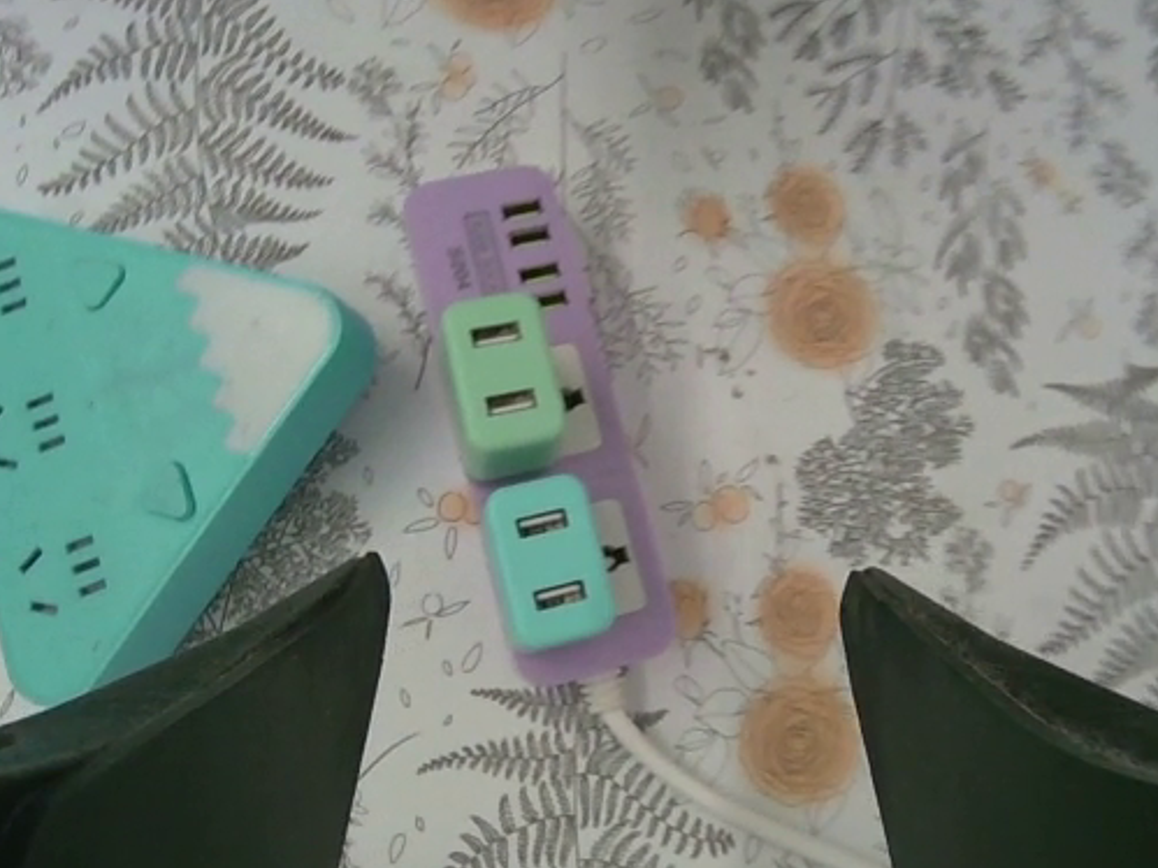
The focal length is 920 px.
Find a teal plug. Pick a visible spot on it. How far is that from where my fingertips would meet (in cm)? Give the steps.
Where the fingertips would meet: pixel (613, 587), depth ≈ 14.9 cm
Teal plug: pixel (544, 569), depth ≈ 22.0 cm
Ahead = object depth − fingertip depth = 22.0 − 14.9 = 7.1 cm
Right of the fingertips ≈ -1.8 cm
Down from the fingertips ≈ 0.5 cm
Straight-line distance = √(ahead² + right² + down²) = √(7.1² + (-1.8)² + 0.5²) = 7.3 cm
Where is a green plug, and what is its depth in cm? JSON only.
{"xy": [500, 388], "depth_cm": 22.6}
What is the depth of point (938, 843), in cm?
10.3
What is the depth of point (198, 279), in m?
0.252
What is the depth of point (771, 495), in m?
0.311
